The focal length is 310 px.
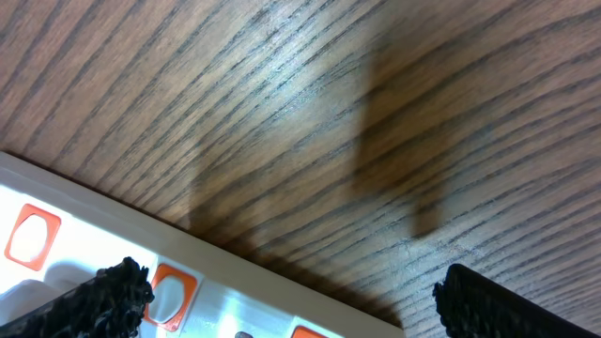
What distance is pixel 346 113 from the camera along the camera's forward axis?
0.102 meters

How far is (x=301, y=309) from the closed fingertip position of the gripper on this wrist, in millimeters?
23

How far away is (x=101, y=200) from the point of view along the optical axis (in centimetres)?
12.1

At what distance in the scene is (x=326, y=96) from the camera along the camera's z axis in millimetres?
102

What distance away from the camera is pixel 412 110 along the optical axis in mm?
99

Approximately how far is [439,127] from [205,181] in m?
0.087

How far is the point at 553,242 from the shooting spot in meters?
0.106

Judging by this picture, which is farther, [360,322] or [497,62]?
[360,322]

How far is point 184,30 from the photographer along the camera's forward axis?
0.334ft

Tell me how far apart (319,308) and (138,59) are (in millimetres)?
112

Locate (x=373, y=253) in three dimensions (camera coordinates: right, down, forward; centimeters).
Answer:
(2.9, 3.3, 11.7)

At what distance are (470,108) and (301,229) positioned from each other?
0.072m

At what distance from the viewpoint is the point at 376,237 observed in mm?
115

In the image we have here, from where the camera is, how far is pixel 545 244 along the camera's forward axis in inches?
4.18

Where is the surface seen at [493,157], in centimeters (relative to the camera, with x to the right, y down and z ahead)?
(6.4, -0.3, 10.0)

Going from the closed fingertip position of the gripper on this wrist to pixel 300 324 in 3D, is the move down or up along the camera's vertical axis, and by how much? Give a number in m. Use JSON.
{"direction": "down", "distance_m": 0.020}

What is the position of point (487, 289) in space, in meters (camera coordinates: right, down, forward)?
(0.047, 0.030, 0.074)

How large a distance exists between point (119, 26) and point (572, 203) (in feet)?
0.541

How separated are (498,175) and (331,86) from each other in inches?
2.48

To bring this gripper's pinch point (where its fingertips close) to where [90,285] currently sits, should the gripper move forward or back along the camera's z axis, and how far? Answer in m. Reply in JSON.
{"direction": "back", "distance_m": 0.020}

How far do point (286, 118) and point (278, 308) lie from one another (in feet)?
0.218

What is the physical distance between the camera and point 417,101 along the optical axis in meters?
0.098

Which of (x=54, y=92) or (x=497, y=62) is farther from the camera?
(x=54, y=92)

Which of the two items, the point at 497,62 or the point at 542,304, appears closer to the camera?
the point at 497,62

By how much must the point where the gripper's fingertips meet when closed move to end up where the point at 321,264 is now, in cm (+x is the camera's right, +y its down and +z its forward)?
(1.0, 0.4, 2.7)
